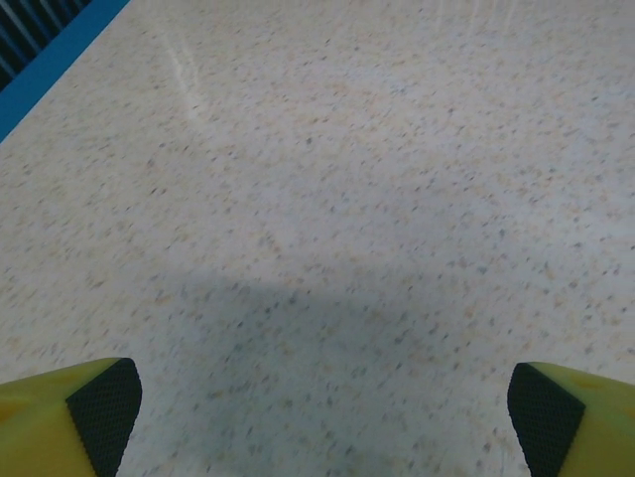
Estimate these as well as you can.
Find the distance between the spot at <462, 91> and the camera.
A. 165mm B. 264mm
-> B
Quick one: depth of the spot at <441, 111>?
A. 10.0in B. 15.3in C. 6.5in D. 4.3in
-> A
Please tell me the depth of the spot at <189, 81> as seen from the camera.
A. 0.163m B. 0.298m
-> B
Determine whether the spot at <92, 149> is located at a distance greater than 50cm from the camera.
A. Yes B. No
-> B
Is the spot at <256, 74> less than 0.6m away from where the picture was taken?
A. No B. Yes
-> B
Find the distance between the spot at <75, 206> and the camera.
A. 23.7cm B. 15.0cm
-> A
